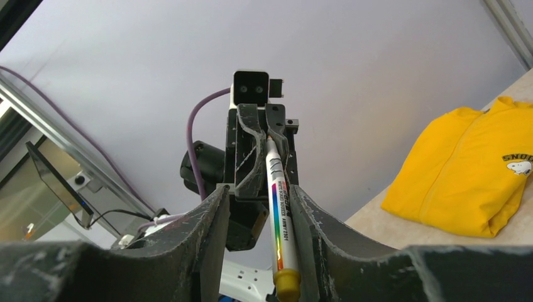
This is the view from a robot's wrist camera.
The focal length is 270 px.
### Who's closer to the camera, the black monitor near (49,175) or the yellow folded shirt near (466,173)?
the yellow folded shirt

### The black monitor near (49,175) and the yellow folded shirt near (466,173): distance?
0.890 meters

